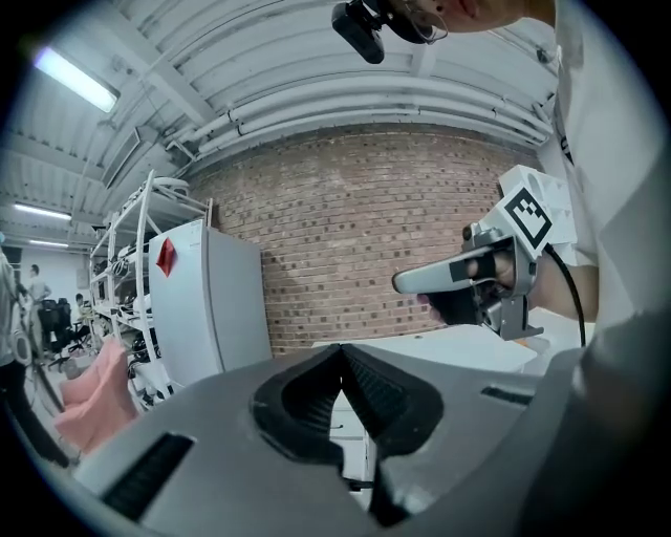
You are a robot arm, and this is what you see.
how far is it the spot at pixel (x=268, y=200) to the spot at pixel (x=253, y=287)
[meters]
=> ~0.718 meters.
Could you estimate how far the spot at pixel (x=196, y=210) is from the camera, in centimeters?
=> ~104.8 centimeters.
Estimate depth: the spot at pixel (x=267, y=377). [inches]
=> ~2.5 inches.
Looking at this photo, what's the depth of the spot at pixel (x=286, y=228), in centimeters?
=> ~116.4 centimeters.
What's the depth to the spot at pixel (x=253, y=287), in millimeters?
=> ~967 millimeters.
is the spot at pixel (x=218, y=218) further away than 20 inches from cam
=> Yes.
